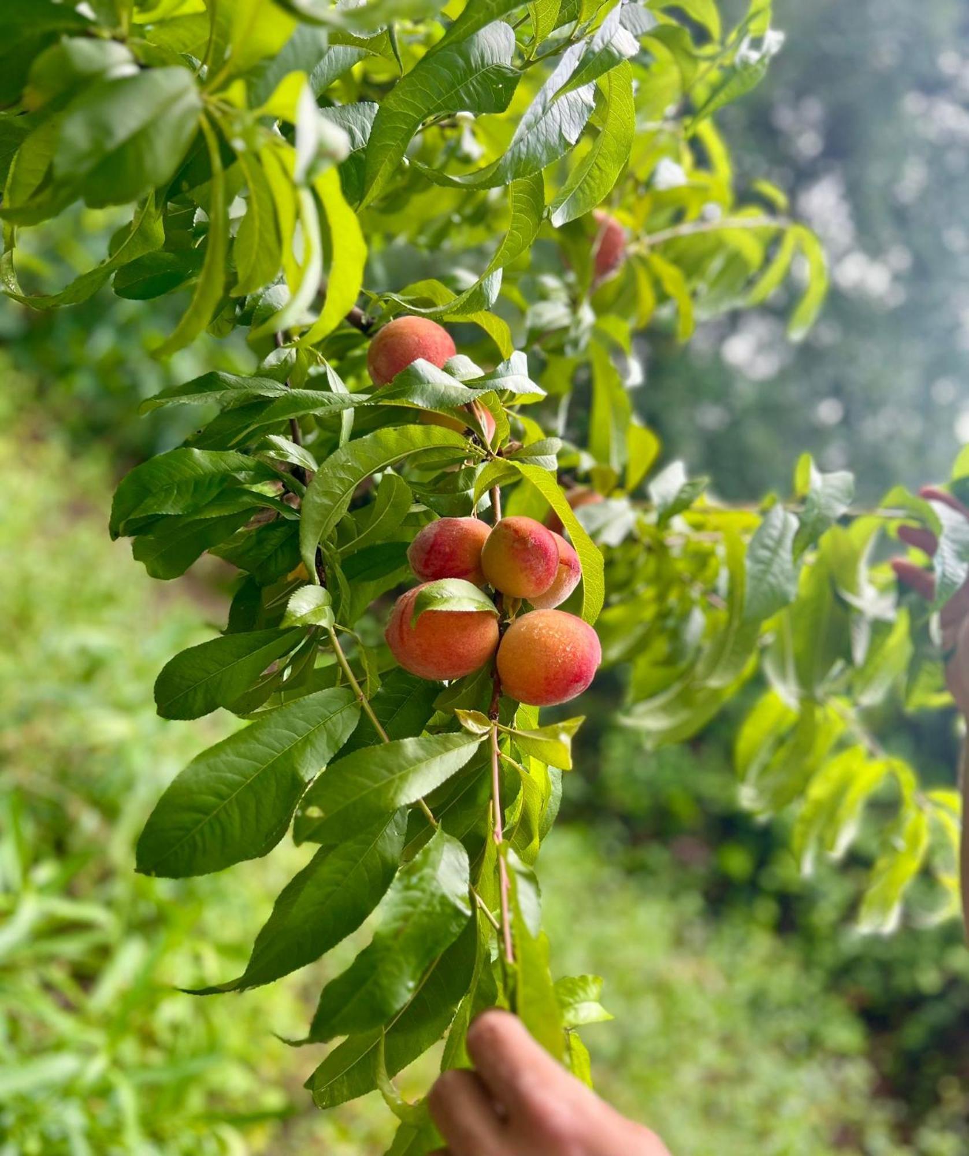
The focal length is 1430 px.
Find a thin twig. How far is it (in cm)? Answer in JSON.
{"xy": [386, 737], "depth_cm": 67.3}
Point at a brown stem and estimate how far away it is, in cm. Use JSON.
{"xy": [498, 843], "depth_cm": 61.4}
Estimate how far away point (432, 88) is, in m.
0.643
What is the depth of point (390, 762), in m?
0.624
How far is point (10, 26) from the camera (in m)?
0.548
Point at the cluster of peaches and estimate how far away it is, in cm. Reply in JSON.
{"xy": [492, 552], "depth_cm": 69.1}
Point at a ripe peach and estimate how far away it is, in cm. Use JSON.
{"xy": [441, 639], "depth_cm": 67.0}
